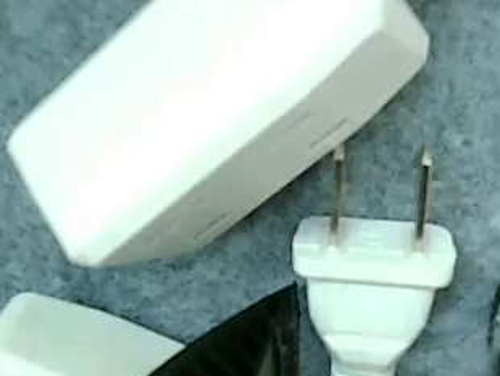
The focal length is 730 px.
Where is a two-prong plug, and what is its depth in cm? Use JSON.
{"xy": [375, 281], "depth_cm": 12.7}
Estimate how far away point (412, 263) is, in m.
0.125
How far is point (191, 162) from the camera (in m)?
0.106
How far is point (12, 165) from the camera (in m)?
0.145
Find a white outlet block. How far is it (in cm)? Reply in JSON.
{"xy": [221, 76], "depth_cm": 10.3}
